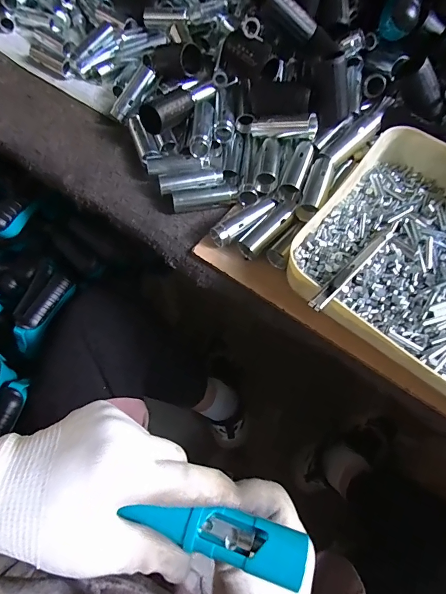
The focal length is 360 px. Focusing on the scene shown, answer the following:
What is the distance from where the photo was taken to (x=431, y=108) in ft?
1.272

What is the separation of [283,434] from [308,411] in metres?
0.072

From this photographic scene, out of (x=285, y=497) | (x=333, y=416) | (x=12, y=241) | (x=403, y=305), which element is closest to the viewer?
(x=285, y=497)

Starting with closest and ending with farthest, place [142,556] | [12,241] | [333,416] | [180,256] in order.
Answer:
[142,556] → [180,256] → [12,241] → [333,416]

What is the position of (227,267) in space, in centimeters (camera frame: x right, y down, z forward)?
(0.5, -2.9, 35.6)

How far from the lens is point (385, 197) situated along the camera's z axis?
0.372 m

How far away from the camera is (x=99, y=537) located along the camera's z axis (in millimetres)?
192

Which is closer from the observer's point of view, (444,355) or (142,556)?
(142,556)

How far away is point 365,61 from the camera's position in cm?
44.4

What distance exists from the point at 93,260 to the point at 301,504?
603mm

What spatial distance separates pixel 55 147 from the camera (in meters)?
0.438

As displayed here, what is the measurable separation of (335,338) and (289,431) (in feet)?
1.674

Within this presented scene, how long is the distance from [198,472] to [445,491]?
0.590m

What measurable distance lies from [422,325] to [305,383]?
51.5cm

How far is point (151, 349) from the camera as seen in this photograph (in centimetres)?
67.8

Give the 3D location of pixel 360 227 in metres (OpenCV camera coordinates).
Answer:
(0.133, -0.068, 0.353)

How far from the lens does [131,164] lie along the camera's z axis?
42.0 cm

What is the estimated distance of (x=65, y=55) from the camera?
0.499 metres

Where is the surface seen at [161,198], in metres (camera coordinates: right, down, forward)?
(-0.067, -0.108, 0.396)

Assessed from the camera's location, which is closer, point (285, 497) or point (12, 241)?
point (285, 497)

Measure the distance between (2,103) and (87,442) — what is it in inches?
19.02

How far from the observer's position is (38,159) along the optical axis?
43.2 cm
